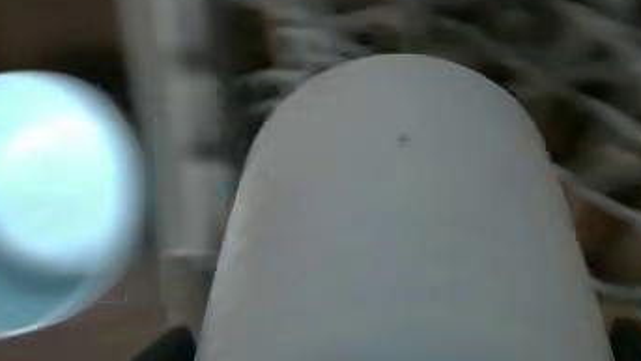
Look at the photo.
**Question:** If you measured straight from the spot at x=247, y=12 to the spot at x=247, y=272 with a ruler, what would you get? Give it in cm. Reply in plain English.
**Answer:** distance from the spot at x=247, y=12 to the spot at x=247, y=272 is roughly 26.9cm

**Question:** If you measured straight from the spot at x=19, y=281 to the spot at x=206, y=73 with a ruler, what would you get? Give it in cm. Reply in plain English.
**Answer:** distance from the spot at x=19, y=281 to the spot at x=206, y=73 is roughly 15.2cm

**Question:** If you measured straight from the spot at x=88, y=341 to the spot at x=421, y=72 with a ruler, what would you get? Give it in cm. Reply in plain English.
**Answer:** distance from the spot at x=88, y=341 to the spot at x=421, y=72 is roughly 28.5cm

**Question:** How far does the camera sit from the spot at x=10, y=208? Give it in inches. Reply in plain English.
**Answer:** From the lens, the spot at x=10, y=208 is about 13.1in away.

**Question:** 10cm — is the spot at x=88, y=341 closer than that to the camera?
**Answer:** no

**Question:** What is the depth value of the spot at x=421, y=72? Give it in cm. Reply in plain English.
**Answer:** The distance between the lens and the spot at x=421, y=72 is 9.4cm.

